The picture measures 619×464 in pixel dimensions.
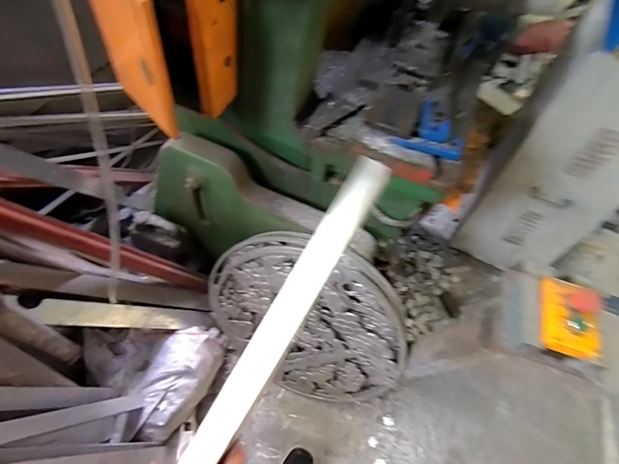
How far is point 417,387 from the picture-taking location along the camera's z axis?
131.0cm

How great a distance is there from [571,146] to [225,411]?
1189mm

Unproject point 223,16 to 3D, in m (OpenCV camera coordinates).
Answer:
(-0.151, -0.378, 0.632)

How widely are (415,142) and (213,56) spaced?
428mm

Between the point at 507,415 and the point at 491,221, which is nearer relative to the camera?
the point at 507,415

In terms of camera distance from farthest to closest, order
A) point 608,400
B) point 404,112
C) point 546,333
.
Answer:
point 608,400, point 404,112, point 546,333

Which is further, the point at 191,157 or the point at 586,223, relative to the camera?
the point at 586,223

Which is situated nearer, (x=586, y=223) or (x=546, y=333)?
(x=546, y=333)

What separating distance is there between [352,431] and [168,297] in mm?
748

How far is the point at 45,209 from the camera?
1177mm

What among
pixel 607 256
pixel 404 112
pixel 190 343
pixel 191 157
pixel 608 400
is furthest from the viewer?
pixel 607 256

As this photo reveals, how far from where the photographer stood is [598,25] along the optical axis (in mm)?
966

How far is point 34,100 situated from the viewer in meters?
0.985

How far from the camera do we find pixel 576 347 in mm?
583

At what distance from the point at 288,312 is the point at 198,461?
0.586 ft

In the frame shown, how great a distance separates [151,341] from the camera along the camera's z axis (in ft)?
3.781

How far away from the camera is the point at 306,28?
0.653 m

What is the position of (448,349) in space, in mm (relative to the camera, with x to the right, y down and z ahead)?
(302, 258, 830)

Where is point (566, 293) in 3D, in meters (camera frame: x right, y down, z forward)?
(0.398, 0.097, 0.604)

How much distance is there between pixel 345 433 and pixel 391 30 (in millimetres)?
1197

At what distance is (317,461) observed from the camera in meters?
1.168

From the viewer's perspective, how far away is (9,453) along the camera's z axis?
2.241ft

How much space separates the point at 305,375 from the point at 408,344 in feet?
1.171
